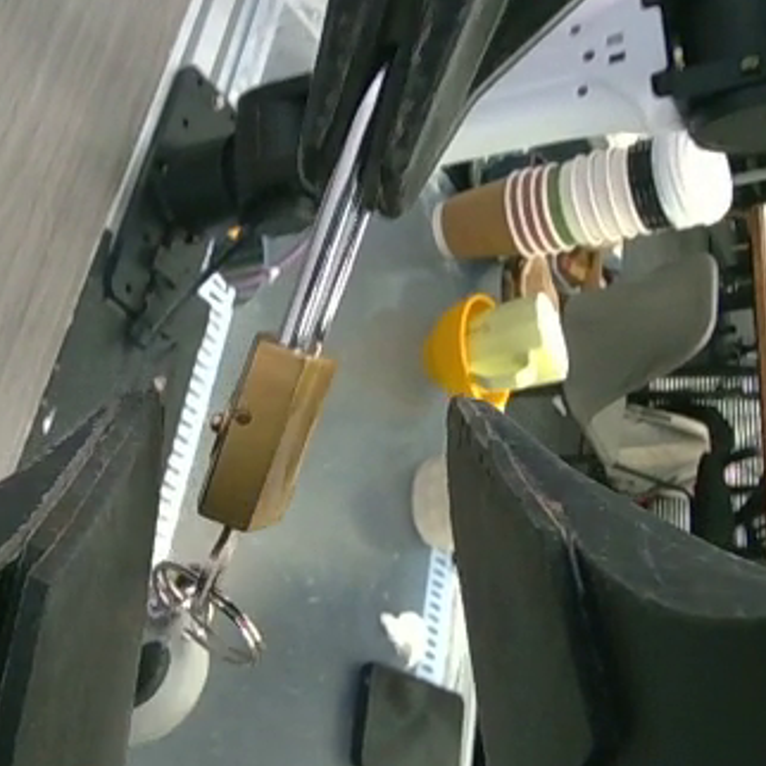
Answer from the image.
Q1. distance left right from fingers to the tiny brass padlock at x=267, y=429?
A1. left 4 mm

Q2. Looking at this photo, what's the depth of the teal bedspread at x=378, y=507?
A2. I can't see the teal bedspread here.

